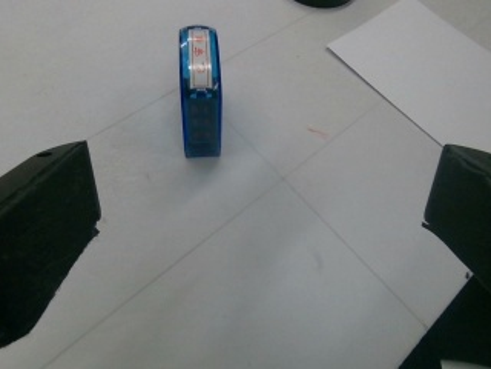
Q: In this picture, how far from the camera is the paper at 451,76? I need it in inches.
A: 9.5 inches.
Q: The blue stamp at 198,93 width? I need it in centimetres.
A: 1.9 centimetres.
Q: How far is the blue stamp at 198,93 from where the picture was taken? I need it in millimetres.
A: 154 millimetres.
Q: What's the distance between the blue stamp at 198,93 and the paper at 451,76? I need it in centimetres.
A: 19.9 centimetres.
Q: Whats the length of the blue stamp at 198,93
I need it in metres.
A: 0.070 metres.
